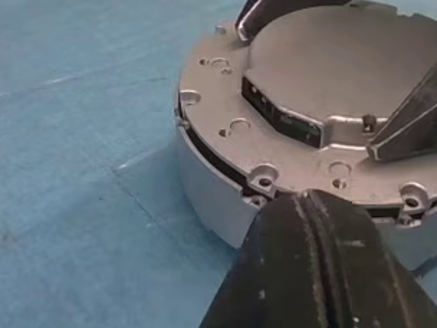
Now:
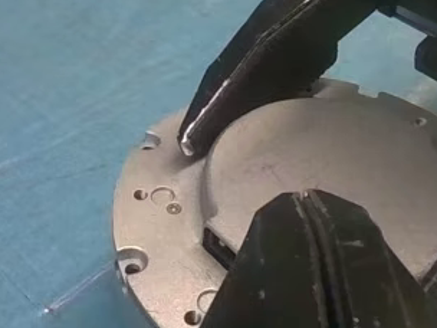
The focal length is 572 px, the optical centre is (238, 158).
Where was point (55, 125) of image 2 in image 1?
[126, 48]
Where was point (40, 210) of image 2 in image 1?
[111, 106]
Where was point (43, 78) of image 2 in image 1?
[119, 14]
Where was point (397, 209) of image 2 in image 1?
[390, 80]
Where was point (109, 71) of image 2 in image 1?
[174, 12]
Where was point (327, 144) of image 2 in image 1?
[342, 37]
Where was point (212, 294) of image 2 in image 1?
[241, 129]
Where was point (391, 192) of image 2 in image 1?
[388, 69]
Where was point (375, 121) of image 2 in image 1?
[383, 24]
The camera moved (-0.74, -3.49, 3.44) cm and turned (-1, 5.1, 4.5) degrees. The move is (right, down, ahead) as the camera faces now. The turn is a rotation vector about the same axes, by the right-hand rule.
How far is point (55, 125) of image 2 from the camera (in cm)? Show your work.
Same point in image 1: (126, 48)
Lens distortion: small
Without the rotation = (126, 48) rotated by (1, -5.1, -4.5) degrees = (63, 46)
Shift in y = 46 − 125 = -79 px
Pixels from centre = 46 − 158 = -112 px
Depth = (focal length × move down − pixels from centre × move ahead) ÷ shift = (572 × (-3.49) − (-112) × 3.44) ÷ (-79) = (-1996.28 − (-385.28)) ÷ (-79) = -1611 ÷ (-79) = 20.4 cm
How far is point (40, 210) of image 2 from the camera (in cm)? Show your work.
Same point in image 1: (111, 106)
Lens distortion: small
Without the rotation = (111, 106) rotated by (1, -5.1, -4.5) degrees = (52, 107)
Shift in y = 107 − 210 = -103 px
Pixels from centre = 107 − 158 = -51 px
Depth = (focal length × move down − pixels from centre × move ahead) ÷ shift = (572 × (-3.49) − (-51) × 3.44) ÷ (-103) = (-1996.28 − (-175.44)) ÷ (-103) = -1820.84 ÷ (-103) = 17.7 cm
